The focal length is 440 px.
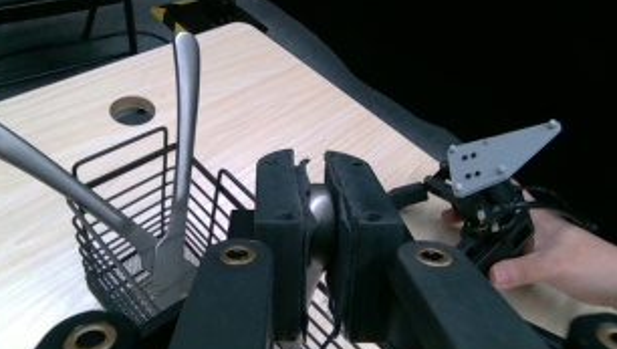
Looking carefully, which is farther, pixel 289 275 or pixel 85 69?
pixel 85 69

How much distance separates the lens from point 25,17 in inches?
36.96

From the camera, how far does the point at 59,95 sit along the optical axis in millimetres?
460

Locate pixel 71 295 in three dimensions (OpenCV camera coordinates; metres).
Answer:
(-0.186, 0.095, 0.329)

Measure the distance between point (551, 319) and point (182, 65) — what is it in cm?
40.4

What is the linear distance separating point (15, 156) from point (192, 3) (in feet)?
5.61

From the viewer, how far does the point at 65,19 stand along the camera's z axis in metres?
1.51

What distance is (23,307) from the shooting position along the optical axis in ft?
1.03

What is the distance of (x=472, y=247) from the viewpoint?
37.8 centimetres

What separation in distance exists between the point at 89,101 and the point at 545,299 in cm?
51.4

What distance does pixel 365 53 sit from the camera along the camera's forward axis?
4.656 feet

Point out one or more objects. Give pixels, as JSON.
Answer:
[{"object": "metal utensil handle", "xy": [315, 214]}]

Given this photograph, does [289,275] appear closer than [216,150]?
Yes

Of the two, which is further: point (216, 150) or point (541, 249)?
point (216, 150)

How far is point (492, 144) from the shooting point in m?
0.35

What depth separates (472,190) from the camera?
13.49 inches

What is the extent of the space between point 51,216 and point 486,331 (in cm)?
39.6

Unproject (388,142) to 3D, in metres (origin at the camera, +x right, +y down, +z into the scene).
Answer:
(0.096, -0.040, 0.546)
